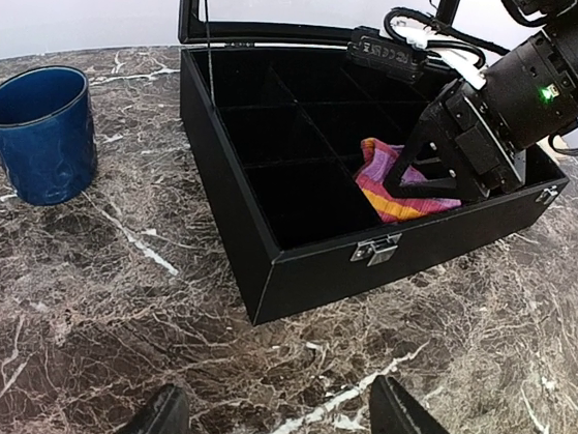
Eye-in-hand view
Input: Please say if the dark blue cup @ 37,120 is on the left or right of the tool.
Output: Left
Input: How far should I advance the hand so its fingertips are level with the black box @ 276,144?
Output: 0.251 metres
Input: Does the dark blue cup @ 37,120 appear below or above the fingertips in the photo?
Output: Above
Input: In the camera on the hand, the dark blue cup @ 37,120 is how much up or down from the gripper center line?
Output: Up by 0.062 metres
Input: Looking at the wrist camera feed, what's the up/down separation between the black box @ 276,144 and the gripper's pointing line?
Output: Up by 0.013 metres
